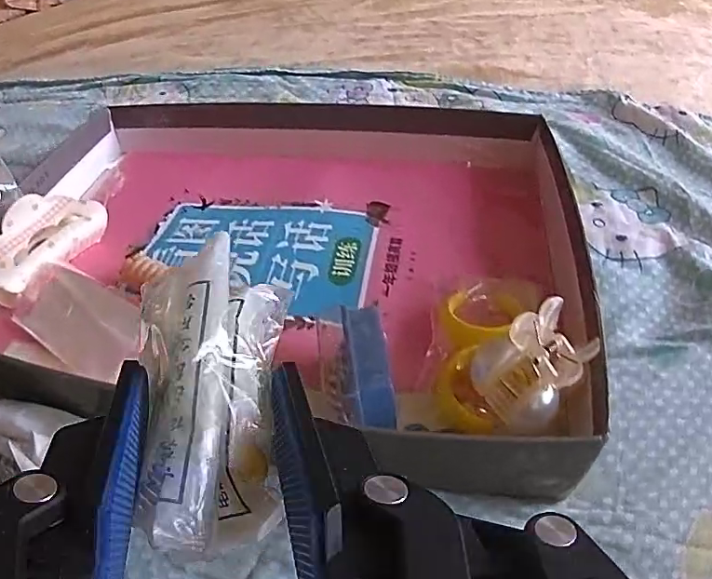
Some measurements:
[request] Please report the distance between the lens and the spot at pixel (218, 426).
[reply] About 4.0 in.
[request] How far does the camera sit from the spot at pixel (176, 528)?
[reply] About 3.6 in.
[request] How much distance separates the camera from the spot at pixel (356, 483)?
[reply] About 3.4 in.
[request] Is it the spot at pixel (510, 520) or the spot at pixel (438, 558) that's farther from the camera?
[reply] The spot at pixel (510, 520).
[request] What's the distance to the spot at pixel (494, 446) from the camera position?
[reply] About 6.8 in.
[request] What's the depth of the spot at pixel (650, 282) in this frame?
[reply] About 10.6 in.
